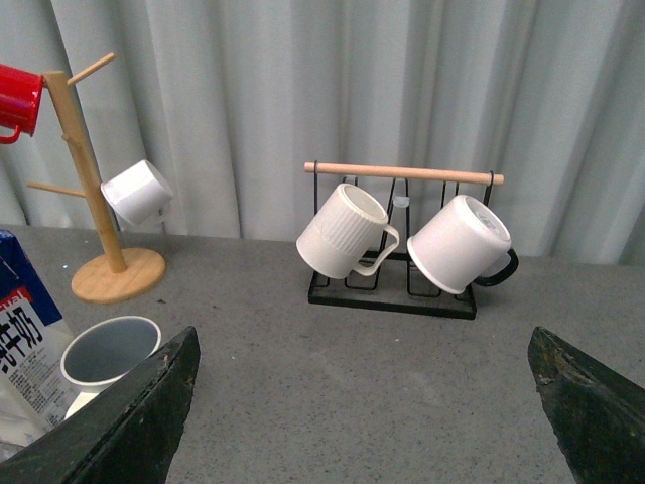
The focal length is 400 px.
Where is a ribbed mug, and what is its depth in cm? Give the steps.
Position in the image: (345, 235)
Endpoints: (322, 275), (378, 201)
Span in the image = sqrt((378 - 322)^2 + (275 - 201)^2) = 93 px
Real span: about 11.6 cm
Distance from the camera = focal length * real span / span in the image = 400 * 11.6 / 93 = 49.9 cm
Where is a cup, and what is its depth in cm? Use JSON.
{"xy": [109, 353], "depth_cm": 38.5}
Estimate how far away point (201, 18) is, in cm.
52.4
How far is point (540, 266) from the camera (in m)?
0.640
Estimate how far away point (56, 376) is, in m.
0.355
